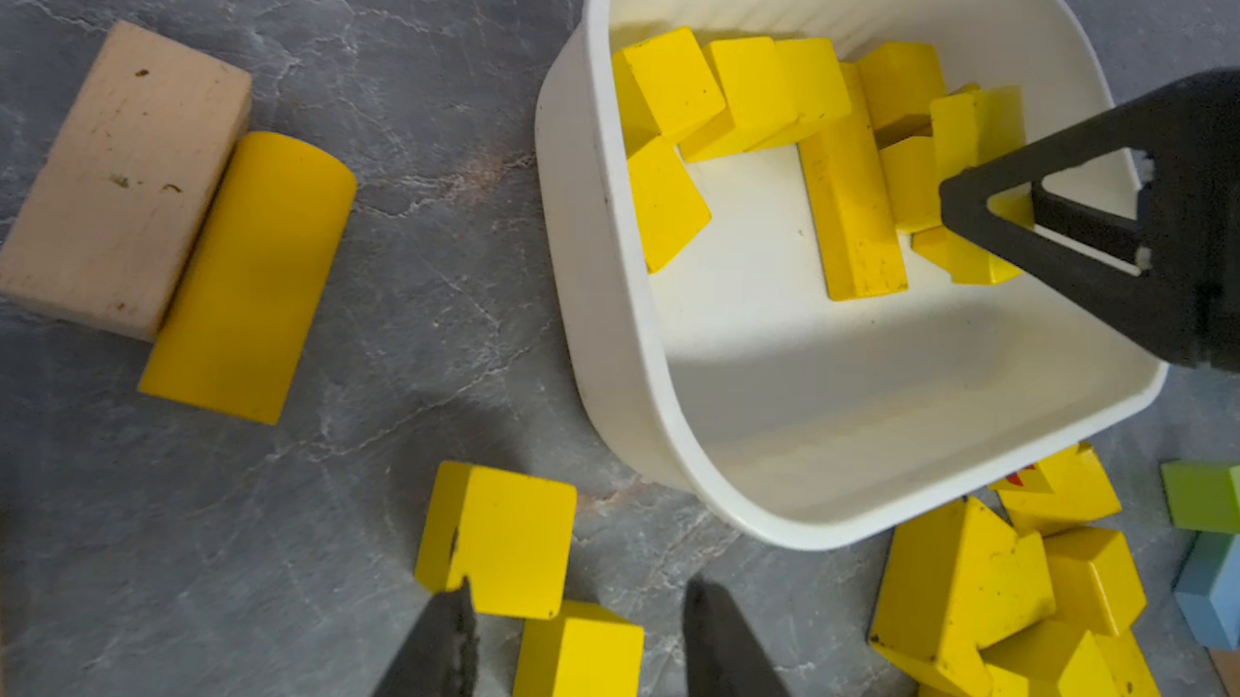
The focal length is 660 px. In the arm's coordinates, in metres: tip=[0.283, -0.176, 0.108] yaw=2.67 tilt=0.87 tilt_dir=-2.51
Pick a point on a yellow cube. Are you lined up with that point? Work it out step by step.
Yellow cube: at (496, 537)
Going straight down, the gripper lands at: (403, 551)
Error right in the picture: about 0.014 m
Error up in the picture: about 0.005 m
Picture right, in the arm's axes = (cos(yaw), sin(yaw)) = (cos(2.67), sin(2.67)) = (-0.891, 0.454)
Picture up, in the arm's axes = (-sin(yaw), cos(yaw)) = (-0.454, -0.891)
Move = error right * picture right + error up * picture up = 0.014 * (-0.891, 0.454) + 0.005 * (-0.454, -0.891) = (-0.015, 0.002) m
Goal = tip + move = (0.283, -0.176) + (-0.015, 0.002) = (0.268, -0.174) m
Distance to move = sqrt((-0.015)^2 + 0.002^2) = 0.015 m
Lined up (within 0.02 m)? 0.015 < 0.02, so yes
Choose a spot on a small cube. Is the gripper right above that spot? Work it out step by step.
Small cube: at (1215, 496)
Going straight down, the gripper lands at: (403, 551)
Error right in the picture: about 0.398 m
Error up in the picture: about 0.002 m
Picture right, in the arm's axes = (cos(yaw), sin(yaw)) = (cos(2.67), sin(2.67)) = (-0.891, 0.454)
Picture up, in the arm's axes = (-sin(yaw), cos(yaw)) = (-0.454, -0.891)
Move = error right * picture right + error up * picture up = 0.398 * (-0.891, 0.454) + 0.002 * (-0.454, -0.891) = (-0.356, 0.179) m
Goal = tip + move = (0.283, -0.176) + (-0.356, 0.179) = (-0.073, 0.003) m
Distance to move = sqrt((-0.356)^2 + 0.179^2) = 0.398 m
Lined up (within 0.02 m)? 0.398 >= 0.02, so no
